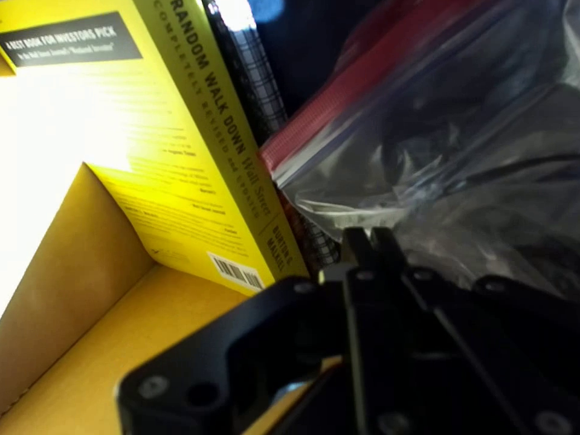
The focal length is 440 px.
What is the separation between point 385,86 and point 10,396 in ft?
1.148

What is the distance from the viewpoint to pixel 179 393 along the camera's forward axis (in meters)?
0.084

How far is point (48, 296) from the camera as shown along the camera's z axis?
13.77 inches

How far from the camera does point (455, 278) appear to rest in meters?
0.195

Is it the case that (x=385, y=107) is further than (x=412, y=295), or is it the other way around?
(x=385, y=107)

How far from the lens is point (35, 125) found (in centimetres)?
32.5

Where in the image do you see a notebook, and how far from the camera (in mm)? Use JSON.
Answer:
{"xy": [260, 78], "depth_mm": 224}

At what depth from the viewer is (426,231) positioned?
7.56 inches

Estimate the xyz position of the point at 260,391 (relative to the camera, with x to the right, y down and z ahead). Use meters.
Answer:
(-0.007, 0.043, 0.110)

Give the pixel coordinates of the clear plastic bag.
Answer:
(505, 188)

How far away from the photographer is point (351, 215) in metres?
0.214

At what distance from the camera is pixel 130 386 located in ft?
0.283

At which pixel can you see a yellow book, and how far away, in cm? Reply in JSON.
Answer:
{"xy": [191, 199], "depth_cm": 28.3}

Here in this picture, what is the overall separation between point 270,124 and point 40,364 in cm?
27.3

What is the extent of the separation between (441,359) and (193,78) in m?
0.175

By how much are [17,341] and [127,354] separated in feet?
0.286

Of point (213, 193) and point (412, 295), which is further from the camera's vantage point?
point (213, 193)

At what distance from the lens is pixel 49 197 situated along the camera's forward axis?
34.2 cm

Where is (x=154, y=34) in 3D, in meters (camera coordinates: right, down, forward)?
(-0.062, -0.083, 0.202)

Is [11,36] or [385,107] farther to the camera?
[11,36]
